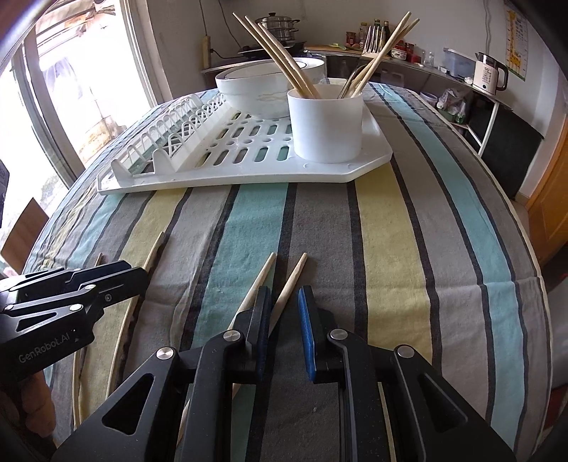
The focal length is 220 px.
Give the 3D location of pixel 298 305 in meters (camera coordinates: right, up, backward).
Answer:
(0.009, -0.039, -0.124)

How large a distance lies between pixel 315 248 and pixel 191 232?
0.098 metres

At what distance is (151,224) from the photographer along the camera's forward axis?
0.586ft

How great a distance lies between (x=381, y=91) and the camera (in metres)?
0.356

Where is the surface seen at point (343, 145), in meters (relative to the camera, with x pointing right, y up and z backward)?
(0.052, 0.079, -0.168)

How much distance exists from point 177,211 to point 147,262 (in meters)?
0.057

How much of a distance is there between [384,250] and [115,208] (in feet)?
0.923

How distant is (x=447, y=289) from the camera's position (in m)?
0.115

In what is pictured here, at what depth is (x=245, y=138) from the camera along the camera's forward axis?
0.789ft

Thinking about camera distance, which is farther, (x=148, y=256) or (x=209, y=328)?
(x=148, y=256)

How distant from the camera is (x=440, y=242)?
0.137m

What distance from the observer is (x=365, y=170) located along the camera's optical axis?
16.6cm

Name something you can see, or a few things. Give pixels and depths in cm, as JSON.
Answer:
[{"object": "white drying rack", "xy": [213, 171], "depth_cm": 19.8}, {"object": "white utensil cup", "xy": [327, 123], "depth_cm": 15.3}]

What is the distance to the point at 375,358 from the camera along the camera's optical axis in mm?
66

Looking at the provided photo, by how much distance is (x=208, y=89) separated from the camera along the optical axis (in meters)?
1.107

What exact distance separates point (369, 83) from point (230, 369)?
573 mm

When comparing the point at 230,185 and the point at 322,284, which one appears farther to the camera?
the point at 230,185

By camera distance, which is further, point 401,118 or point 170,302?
point 401,118
